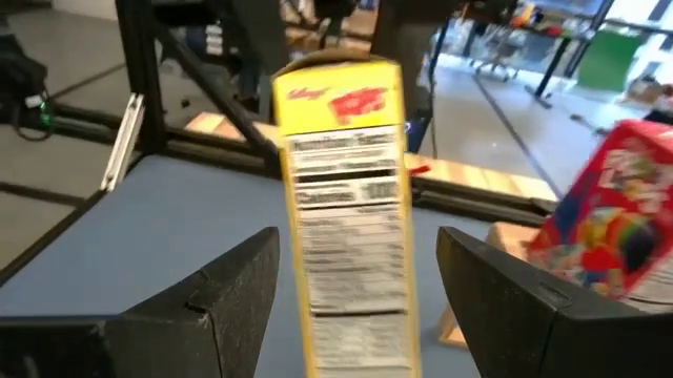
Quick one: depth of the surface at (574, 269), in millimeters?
~222 mm
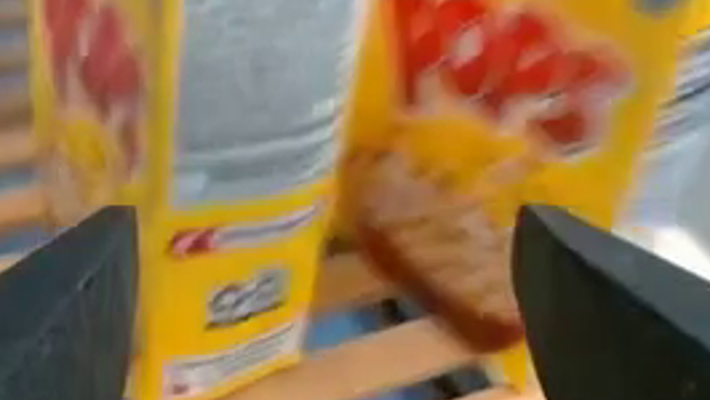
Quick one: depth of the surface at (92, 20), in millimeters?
~156 mm
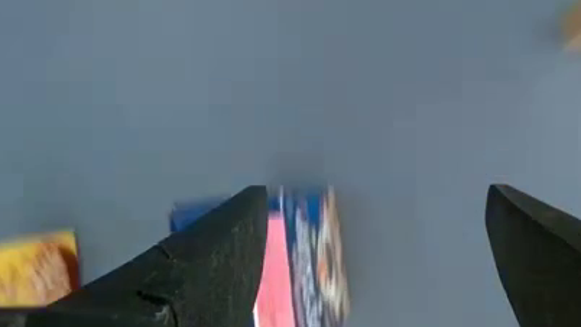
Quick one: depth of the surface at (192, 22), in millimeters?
~308 mm
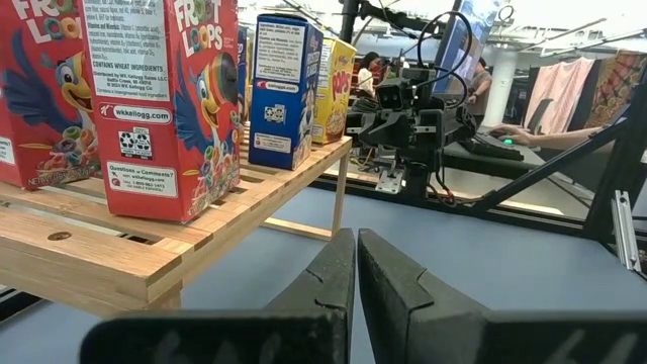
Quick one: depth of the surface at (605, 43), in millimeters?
~4024 mm
